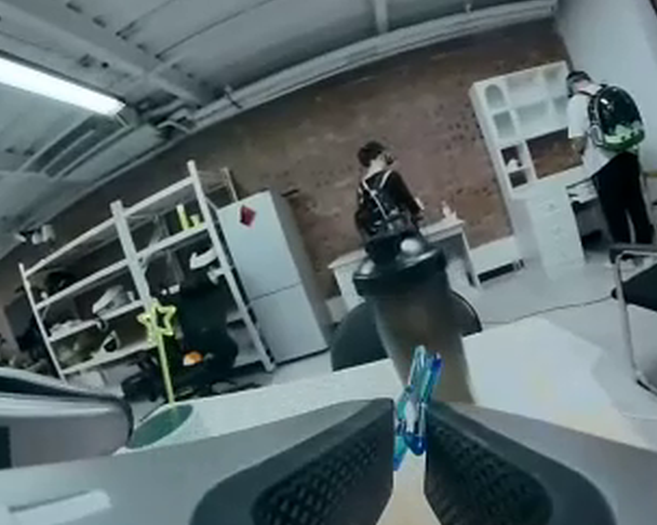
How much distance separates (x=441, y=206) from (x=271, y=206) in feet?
5.408

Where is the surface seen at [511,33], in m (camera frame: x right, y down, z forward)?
(1.807, -2.437, 2.632)

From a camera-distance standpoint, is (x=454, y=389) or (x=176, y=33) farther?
(x=176, y=33)

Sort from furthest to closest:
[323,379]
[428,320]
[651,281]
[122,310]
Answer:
[122,310] → [651,281] → [323,379] → [428,320]

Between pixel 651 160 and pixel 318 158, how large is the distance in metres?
3.229

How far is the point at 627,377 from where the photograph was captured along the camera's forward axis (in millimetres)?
1029

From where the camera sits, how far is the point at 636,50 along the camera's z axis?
1618mm

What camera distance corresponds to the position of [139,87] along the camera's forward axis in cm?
278.4

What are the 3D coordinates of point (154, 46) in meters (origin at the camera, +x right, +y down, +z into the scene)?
(-1.494, -1.695, 2.332)

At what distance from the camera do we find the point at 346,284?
9.571 feet

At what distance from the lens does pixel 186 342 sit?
2738 millimetres

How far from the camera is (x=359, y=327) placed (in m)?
0.932

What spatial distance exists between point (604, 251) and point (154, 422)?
337.6cm

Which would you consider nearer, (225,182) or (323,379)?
(323,379)

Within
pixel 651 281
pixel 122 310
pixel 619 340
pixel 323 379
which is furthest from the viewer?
pixel 122 310

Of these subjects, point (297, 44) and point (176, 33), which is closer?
point (176, 33)

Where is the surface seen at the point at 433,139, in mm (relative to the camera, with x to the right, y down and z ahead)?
(1013, -1238, 3028)

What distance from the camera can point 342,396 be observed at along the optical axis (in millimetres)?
481

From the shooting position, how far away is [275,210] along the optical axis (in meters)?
2.907

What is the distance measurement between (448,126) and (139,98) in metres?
3.100

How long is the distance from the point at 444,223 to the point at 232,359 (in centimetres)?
205.4

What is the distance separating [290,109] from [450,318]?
3.491m

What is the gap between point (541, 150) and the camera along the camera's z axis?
2.692 m
